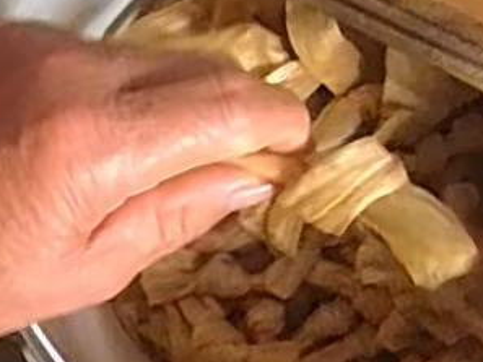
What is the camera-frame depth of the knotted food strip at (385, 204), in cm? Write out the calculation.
Opposite edges: (279, 192), (474, 266)
Physical span across the line of sight ≈ 5.5 cm
Span in pixels = √((474 − 279)² + (266 − 192)²) = 209 px
Focal length ≈ 1010 px
Depth = focal length × physical span / span in pixels = 1010 × 5.5 / 209 = 26.6 cm
